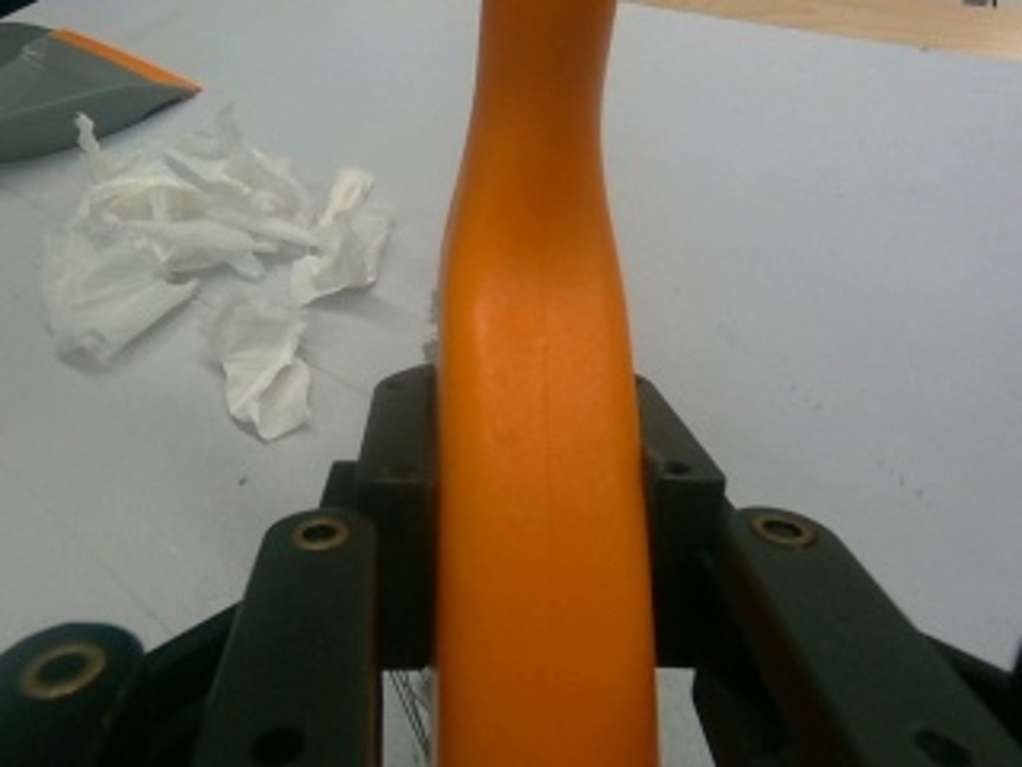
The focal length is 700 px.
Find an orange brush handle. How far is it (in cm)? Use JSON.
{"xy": [544, 643], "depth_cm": 6.9}
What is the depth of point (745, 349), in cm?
22.4
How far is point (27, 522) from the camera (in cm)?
22.0
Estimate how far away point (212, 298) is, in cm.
27.9
